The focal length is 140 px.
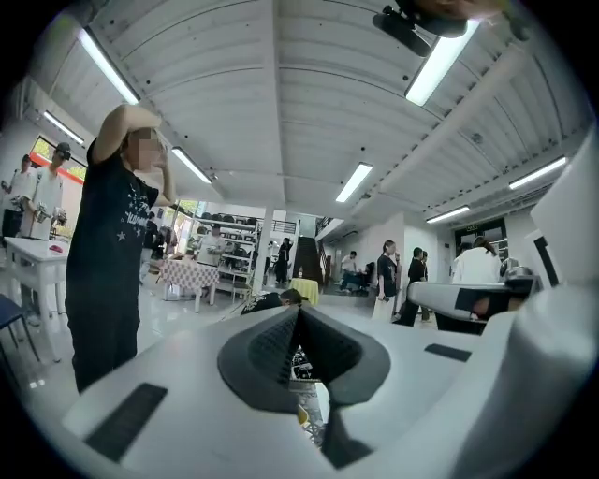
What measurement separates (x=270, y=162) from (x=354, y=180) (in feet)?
4.981

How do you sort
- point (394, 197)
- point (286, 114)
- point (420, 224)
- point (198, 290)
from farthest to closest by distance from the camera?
point (420, 224)
point (394, 197)
point (198, 290)
point (286, 114)

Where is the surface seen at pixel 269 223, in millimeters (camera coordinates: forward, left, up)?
(3899, 814, 398)

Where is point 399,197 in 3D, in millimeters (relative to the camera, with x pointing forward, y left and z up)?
(2756, -2318, 903)

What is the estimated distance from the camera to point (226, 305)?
2.444m

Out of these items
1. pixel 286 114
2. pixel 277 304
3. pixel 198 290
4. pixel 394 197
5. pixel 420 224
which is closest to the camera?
pixel 277 304

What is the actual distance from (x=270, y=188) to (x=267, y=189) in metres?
0.113

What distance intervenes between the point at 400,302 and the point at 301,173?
3.763 metres

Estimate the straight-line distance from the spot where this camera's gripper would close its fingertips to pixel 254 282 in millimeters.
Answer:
3765

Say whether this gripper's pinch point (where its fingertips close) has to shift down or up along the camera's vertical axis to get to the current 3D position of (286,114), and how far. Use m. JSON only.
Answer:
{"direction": "up", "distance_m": 1.624}

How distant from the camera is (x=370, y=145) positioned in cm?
171.8

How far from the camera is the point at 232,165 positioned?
256.7 centimetres

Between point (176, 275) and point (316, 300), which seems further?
point (316, 300)

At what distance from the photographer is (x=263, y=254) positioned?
3734 mm

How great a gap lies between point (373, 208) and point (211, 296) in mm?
4355

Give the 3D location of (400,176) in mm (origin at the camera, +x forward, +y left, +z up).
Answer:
(1958, -1722, 1029)

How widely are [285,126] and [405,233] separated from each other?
11.781ft

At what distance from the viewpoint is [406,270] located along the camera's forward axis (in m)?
2.943

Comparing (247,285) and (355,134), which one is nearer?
(355,134)

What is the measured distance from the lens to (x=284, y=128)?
5.533ft

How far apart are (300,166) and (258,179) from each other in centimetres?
108.9

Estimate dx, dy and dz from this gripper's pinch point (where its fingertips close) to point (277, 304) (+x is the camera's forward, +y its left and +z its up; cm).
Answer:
(104.5, 18.7, -53.8)

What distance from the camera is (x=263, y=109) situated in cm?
139.2

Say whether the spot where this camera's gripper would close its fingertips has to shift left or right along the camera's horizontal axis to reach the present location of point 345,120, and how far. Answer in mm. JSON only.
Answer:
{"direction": "right", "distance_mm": 595}

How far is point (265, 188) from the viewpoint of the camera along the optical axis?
3.390 m

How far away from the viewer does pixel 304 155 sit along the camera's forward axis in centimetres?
219.3

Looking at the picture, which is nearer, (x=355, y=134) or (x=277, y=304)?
(x=277, y=304)
